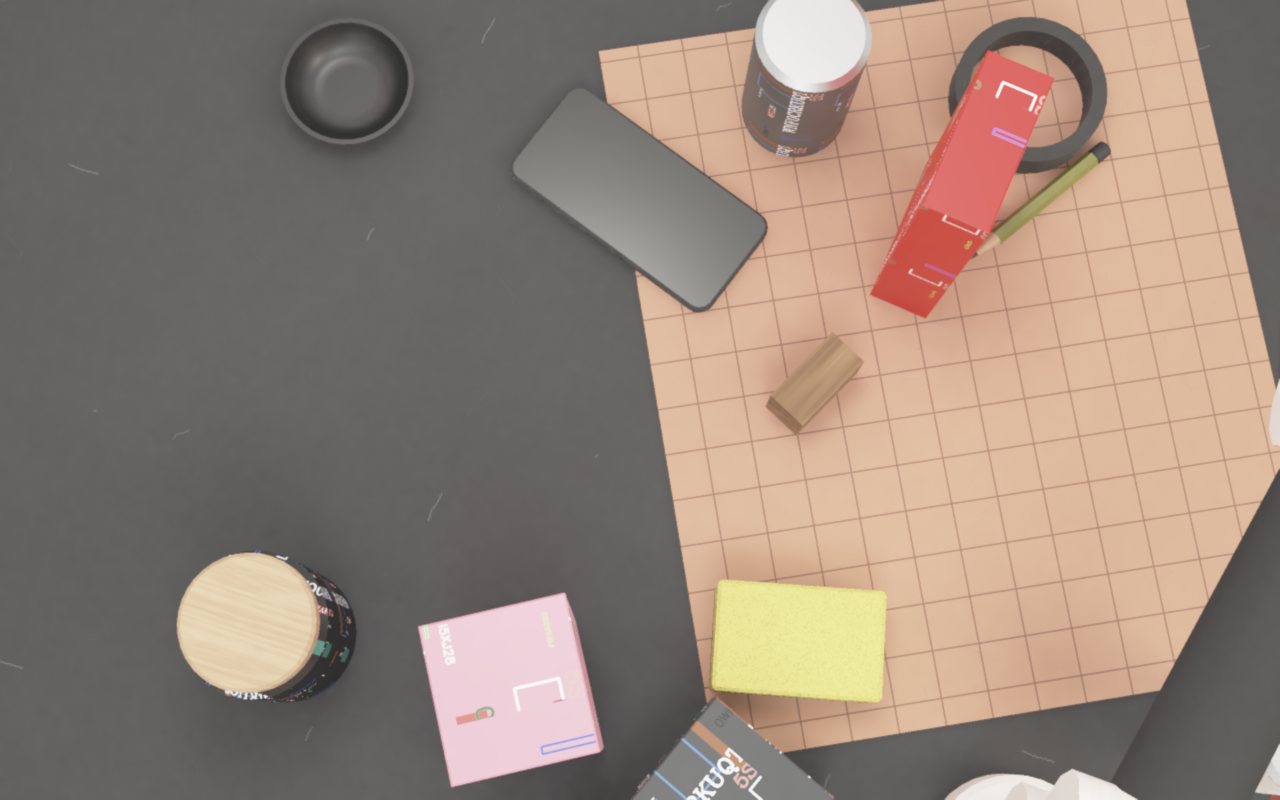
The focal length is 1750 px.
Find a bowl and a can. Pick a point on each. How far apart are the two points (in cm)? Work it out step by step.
Bowl: at (346, 81), depth ≈ 110.1 cm
Can: at (804, 73), depth ≈ 97.9 cm
Gap across the image ≈ 27.8 cm
Depth gap = 110.1 − 97.9 = 12.2 cm
Distance = √(gap across the image² + depth gap²) = √(27.8² + 12.2²) = 30.4 cm
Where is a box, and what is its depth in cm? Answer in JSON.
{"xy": [962, 184], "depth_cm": 89.7}
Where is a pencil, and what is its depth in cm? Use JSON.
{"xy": [1045, 197], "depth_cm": 108.4}
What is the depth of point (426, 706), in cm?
103.4
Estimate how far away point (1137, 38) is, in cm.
111.5
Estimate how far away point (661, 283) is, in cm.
107.3
